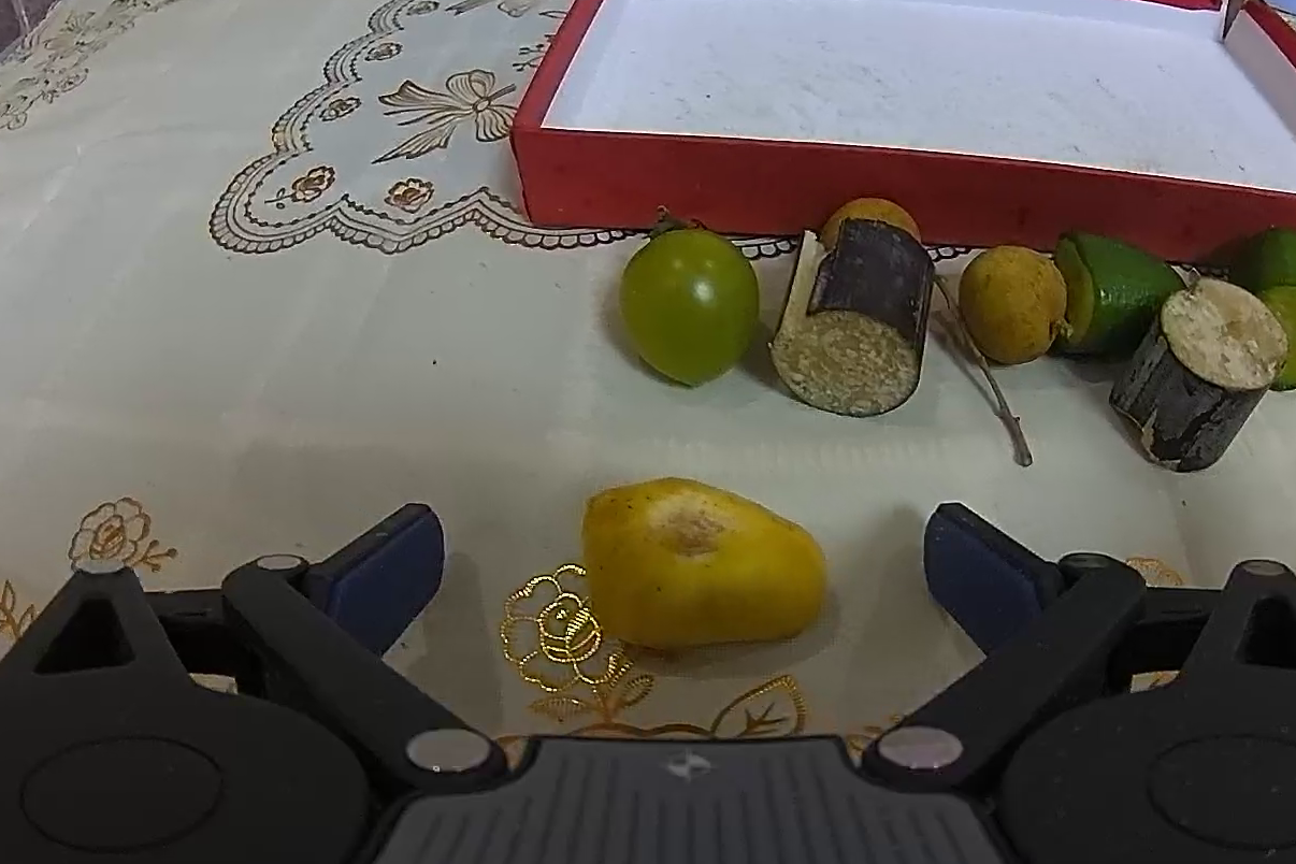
1. Which way should the shallow red cardboard tray at pixel 963,201 be pushed to move it toward the nearest side edge of the photo, right or left?
right
2. Would tapping the shallow red cardboard tray at pixel 963,201 from the left move it closer to the middle of the image?
no
3. Which way would a fan aimed from the embroidered worktop at pixel 157,294 at the glossy green tomato at pixel 689,305 push the air, right or left as seen by the camera?
right
4. To close the gap between the glossy green tomato at pixel 689,305 and the embroidered worktop at pixel 157,294 by moving only the glossy green tomato at pixel 689,305, which way should the arm slide it in the image, left or right?
left
